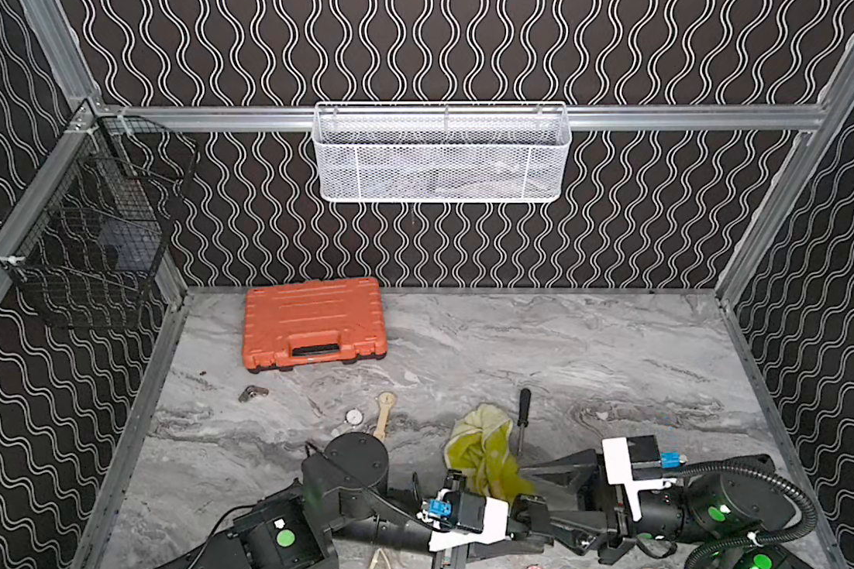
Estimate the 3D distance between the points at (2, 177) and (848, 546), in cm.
135.4
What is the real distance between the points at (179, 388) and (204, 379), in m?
0.047
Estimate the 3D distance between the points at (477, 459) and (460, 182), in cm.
44.9
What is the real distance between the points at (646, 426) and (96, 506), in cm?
96.0
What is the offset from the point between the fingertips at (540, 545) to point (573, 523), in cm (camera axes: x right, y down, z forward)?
2.8, -2.5, -1.4
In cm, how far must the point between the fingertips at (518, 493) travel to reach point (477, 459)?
38.3
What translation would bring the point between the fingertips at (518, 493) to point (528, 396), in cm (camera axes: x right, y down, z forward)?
9.9, -5.9, 48.1
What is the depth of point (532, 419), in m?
1.036
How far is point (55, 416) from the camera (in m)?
0.871
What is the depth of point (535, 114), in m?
0.927
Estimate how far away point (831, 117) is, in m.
0.932
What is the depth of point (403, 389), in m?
1.083
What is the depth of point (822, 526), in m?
0.963
